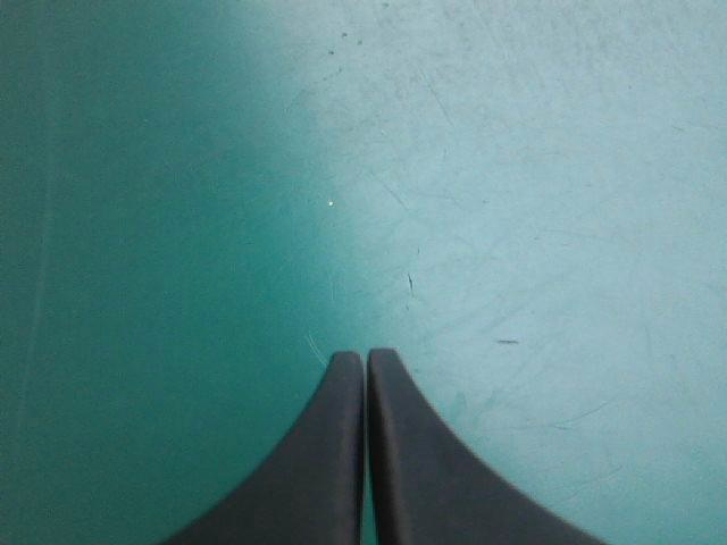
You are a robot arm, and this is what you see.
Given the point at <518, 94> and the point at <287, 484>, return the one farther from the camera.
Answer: The point at <518, 94> is more distant.
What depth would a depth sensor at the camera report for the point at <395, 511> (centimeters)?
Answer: Its depth is about 6.5 centimeters.
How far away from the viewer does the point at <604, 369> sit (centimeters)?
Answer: About 24.3 centimeters from the camera.
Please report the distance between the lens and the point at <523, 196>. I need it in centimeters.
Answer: The depth is 27.1 centimeters.
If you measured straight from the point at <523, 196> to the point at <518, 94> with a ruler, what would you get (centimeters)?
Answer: About 5.6 centimeters.
